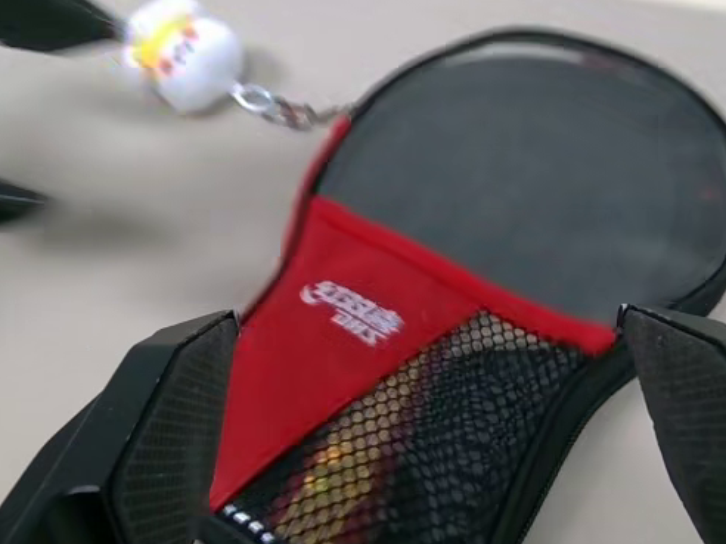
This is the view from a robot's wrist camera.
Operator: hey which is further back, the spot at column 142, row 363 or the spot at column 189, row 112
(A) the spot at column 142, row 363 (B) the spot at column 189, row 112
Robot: B
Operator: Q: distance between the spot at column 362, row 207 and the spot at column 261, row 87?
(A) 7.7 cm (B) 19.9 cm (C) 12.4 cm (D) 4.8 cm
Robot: C
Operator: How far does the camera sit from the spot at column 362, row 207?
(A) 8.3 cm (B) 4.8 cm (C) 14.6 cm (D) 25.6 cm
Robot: D
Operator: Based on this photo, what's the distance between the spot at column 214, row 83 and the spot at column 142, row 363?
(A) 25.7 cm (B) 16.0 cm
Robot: A
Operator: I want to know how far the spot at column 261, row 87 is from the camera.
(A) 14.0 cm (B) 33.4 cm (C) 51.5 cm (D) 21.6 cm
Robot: B
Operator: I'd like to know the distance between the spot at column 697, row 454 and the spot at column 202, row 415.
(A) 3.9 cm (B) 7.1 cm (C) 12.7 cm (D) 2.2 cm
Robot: B
